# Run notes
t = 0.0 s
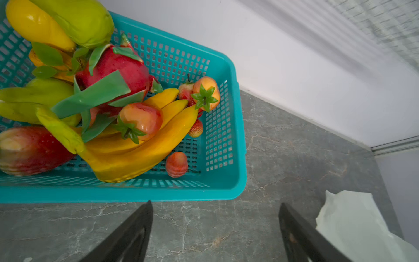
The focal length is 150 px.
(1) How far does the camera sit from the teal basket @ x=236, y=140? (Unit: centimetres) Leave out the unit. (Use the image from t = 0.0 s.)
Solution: 24.3
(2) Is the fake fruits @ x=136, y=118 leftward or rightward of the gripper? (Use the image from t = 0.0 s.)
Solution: left
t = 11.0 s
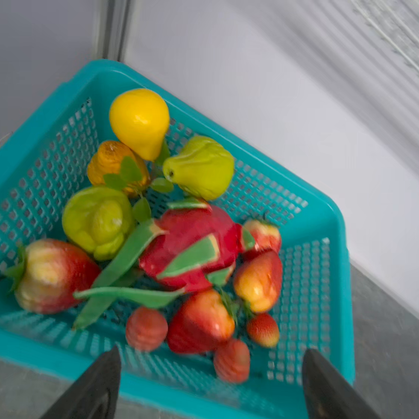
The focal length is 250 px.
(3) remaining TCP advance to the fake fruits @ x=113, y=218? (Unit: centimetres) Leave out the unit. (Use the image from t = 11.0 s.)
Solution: 15.1
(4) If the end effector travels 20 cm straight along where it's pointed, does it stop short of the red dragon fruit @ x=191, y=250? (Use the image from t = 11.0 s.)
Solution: No
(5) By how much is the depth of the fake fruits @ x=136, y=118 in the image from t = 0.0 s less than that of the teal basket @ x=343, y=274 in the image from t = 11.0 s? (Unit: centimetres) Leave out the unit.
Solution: 9.4
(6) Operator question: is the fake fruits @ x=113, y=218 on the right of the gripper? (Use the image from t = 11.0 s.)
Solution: No
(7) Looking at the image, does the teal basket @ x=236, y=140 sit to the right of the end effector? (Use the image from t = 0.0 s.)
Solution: Yes
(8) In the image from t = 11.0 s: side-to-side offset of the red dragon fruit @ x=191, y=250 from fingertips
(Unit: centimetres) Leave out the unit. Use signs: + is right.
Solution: -1.0
